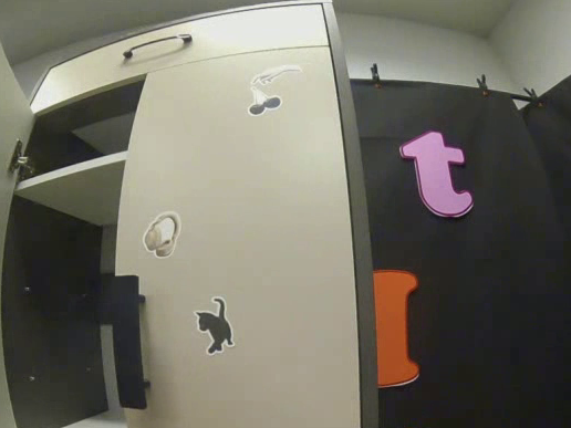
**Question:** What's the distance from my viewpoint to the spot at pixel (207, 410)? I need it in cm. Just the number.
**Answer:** 28.4

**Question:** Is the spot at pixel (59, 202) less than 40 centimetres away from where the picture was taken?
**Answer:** no

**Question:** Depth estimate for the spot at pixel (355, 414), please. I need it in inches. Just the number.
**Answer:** 10.6

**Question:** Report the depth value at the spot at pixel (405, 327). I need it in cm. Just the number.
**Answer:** 69.6

